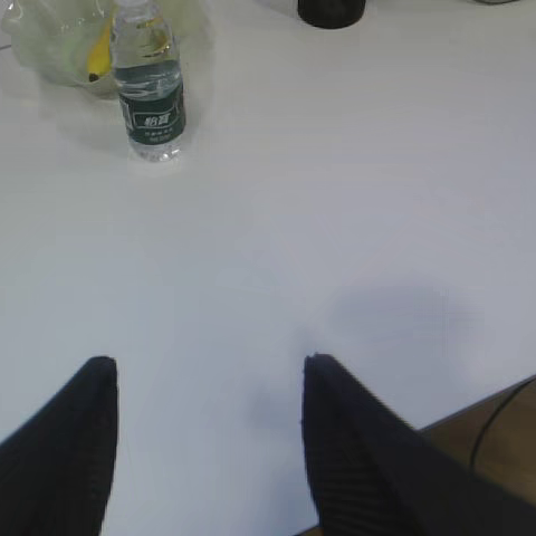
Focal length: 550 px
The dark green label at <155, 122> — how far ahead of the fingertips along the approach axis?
40.5 cm
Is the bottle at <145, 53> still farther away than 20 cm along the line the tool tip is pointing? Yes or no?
yes
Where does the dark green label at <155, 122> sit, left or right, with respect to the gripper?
left
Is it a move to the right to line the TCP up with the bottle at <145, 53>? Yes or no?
no
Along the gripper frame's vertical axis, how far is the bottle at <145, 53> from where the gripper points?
up: 6.1 cm
